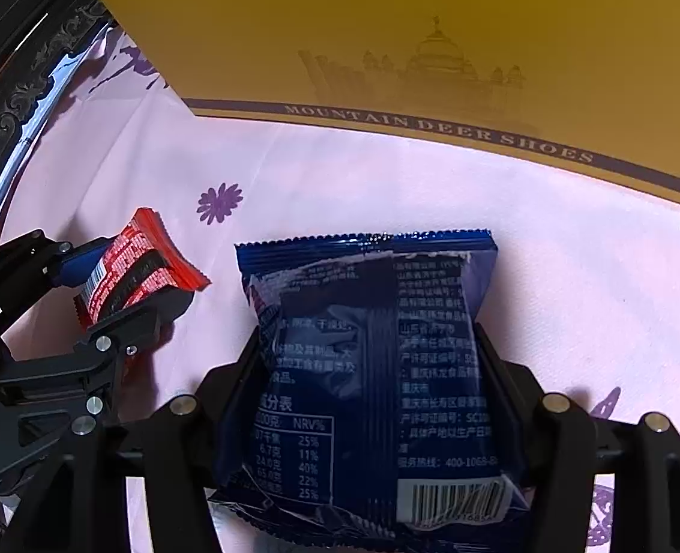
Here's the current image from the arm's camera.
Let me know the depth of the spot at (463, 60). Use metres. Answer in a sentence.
From the lens, the spot at (463, 60) is about 0.101 m away.
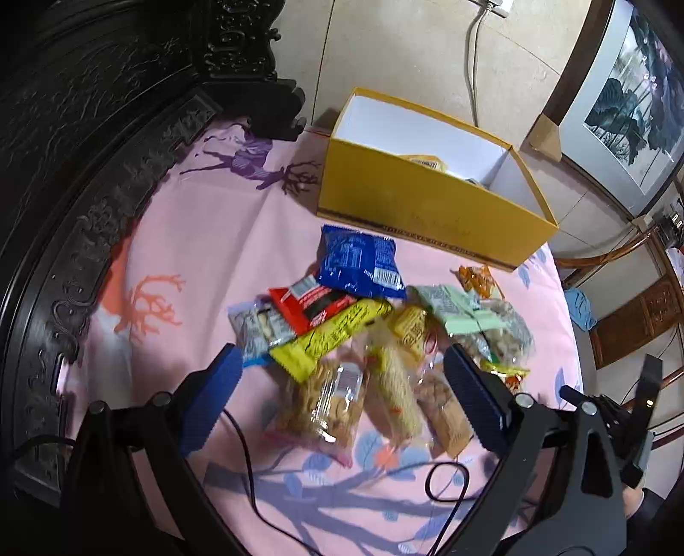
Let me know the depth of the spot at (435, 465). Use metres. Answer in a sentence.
From the lens, the spot at (435, 465) is about 0.203 m away.
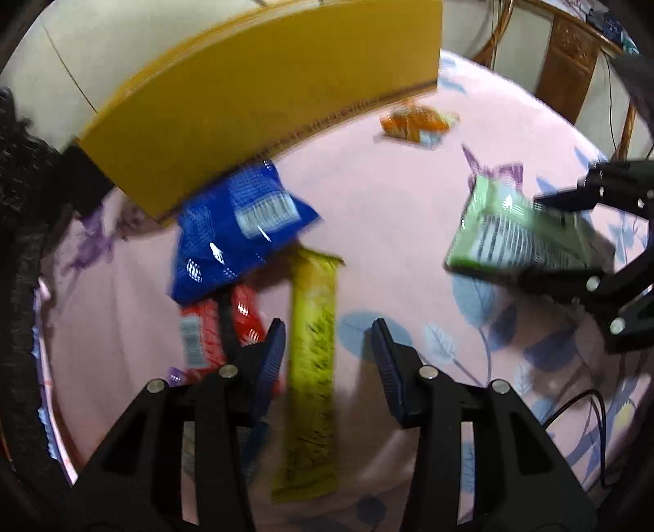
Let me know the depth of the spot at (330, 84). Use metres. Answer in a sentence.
From the lens, the spot at (330, 84) is about 0.167 m away.
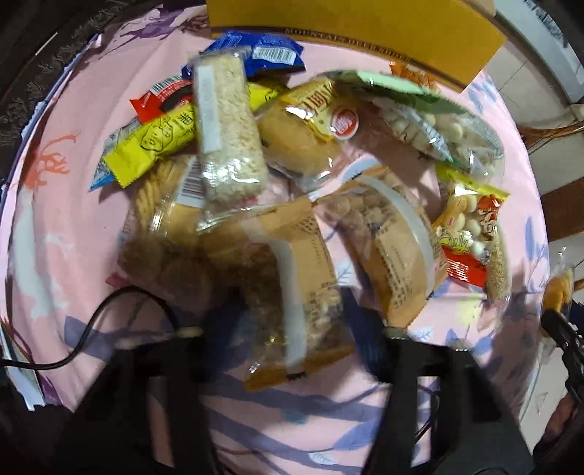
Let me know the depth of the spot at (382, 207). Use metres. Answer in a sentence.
From the lens, the spot at (382, 207) is about 0.115 m away.
